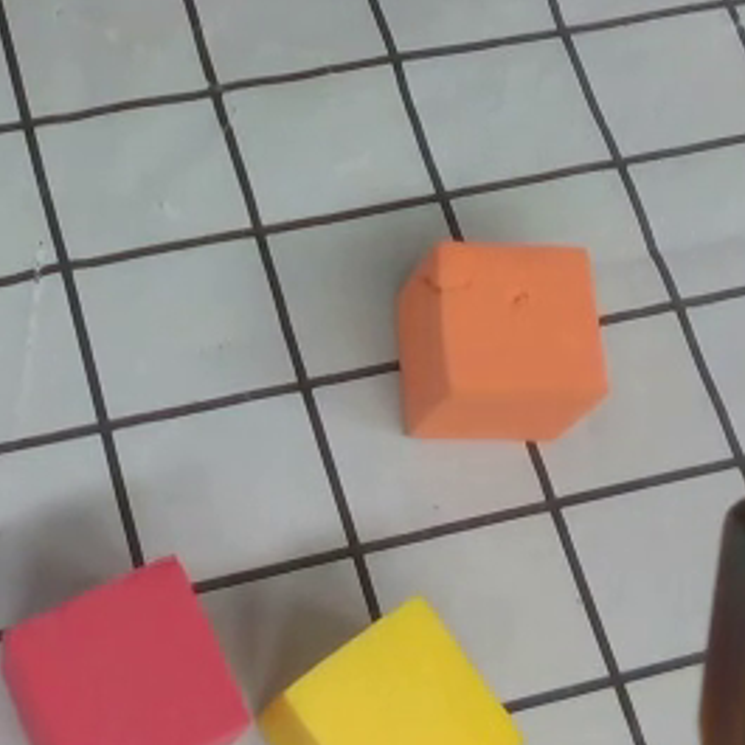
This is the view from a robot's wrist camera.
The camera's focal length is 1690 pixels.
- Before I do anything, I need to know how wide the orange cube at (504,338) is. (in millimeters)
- My estimate is 48 millimeters.
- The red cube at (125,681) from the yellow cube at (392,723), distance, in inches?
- About 2.1 inches apart.
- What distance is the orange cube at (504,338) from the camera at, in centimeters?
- Estimated at 36.9 centimeters.
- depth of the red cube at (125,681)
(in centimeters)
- Somewhere near 33.1 centimeters.
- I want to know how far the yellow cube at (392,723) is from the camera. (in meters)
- About 0.338 meters.
